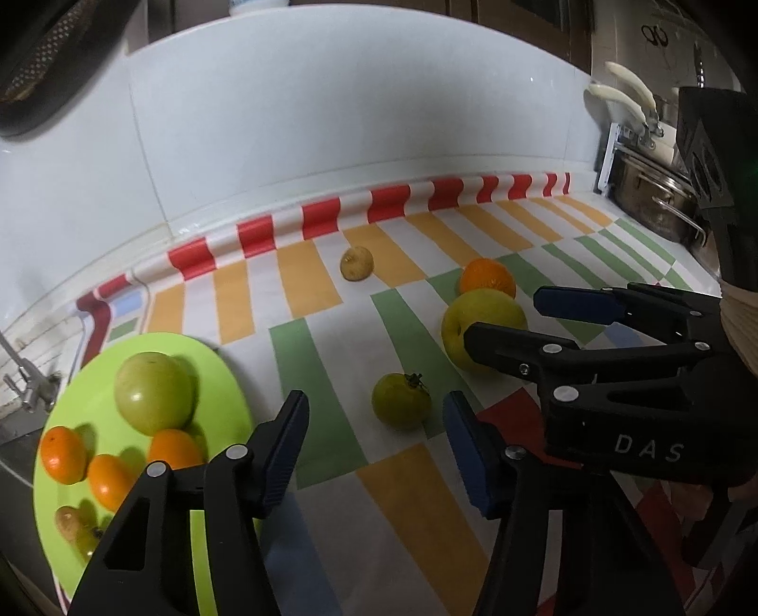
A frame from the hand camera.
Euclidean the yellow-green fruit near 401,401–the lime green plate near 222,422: 3.7 in
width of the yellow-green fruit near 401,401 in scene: 1.1 in
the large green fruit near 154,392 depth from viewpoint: 4.5 in
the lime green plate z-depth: 5.1 in
